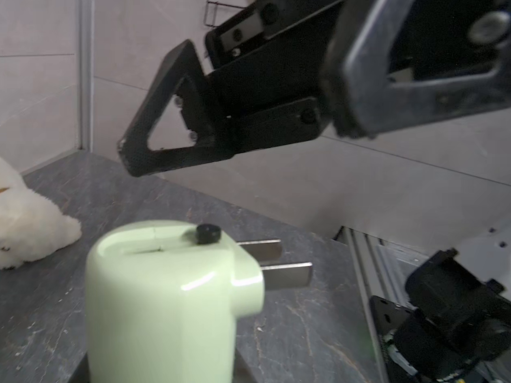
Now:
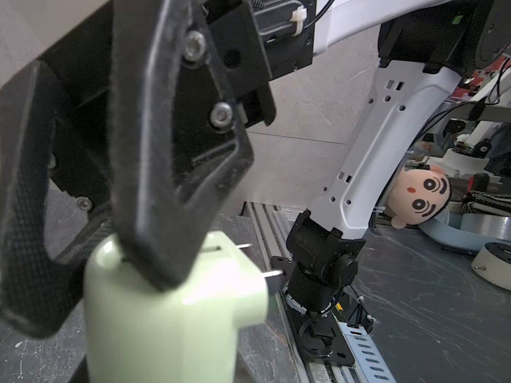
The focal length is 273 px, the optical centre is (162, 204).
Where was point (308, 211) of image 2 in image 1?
[453, 250]
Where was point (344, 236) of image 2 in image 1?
[505, 295]
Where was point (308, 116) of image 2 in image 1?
[455, 141]
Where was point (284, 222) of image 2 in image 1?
[392, 261]
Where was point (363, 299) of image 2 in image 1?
out of view
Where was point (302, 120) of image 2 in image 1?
[444, 144]
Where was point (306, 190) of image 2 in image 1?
[429, 231]
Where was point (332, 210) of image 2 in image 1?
[496, 257]
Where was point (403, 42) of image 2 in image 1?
moved
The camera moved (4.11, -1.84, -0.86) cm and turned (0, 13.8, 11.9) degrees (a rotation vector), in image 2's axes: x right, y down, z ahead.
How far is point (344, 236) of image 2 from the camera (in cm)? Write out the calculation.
In image 1: (505, 295)
Lens distortion: small
With the camera's turn undone = (505, 295) rotated by (0, -13.8, -11.9) degrees = (381, 224)
Disparity in x = 381 − 344 = 37 px
Pixels from centre = 381 − 162 = 219 px
Depth = (focal length × move right − pixels from centre × move ahead) / disparity = (273 × 4.11 − 219 × (-0.86)) / 37 = (1122.03 − (-188.34)) / 37 = 1310.37 / 37 = 35.4 cm
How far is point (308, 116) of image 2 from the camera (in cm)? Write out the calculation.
In image 1: (455, 141)
Lens distortion: small, but non-square pixels can throw off triangulation
Estimated depth ≈ 65.4 cm
